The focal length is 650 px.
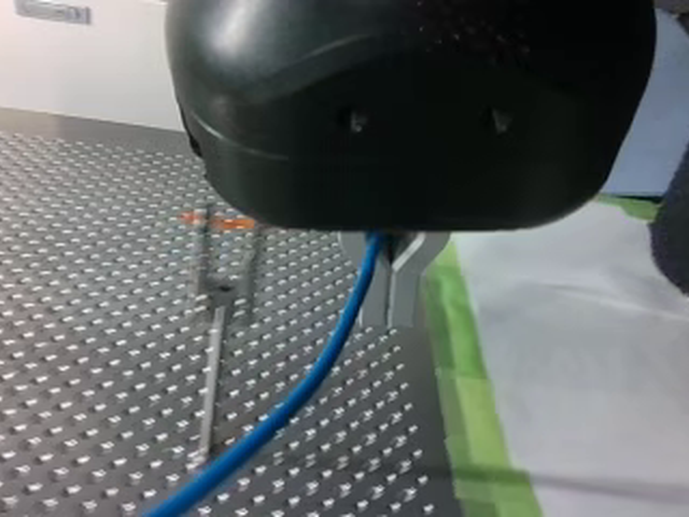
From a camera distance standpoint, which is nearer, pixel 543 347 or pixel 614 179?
pixel 543 347

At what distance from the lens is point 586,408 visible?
48.7cm

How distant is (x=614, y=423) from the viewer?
480 millimetres

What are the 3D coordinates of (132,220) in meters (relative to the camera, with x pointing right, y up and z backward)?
(-0.189, 0.033, -0.582)

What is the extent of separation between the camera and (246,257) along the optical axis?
22.06 inches

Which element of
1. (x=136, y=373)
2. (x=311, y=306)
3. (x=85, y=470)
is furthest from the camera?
(x=311, y=306)

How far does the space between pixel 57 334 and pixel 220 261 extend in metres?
0.15

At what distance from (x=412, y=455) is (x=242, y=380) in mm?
124

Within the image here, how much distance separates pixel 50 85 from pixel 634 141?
0.95 m

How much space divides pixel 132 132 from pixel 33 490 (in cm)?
47.1

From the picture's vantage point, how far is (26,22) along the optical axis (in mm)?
1092

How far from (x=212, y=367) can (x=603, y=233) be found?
0.56m

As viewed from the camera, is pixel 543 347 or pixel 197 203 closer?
pixel 543 347

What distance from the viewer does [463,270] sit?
2.020ft

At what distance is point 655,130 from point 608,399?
0.55 meters

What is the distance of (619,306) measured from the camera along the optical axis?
0.63 meters

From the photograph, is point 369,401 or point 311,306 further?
point 311,306

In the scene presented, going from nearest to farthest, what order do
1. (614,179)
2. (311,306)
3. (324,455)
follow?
(324,455) < (311,306) < (614,179)

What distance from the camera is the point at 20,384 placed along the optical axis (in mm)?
404

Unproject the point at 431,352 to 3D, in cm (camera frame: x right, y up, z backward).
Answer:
(6.7, -7.2, -50.3)

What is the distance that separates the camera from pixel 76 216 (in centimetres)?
57.0

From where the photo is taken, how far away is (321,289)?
0.55m

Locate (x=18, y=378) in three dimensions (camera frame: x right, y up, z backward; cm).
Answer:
(-20.4, -7.5, -40.8)
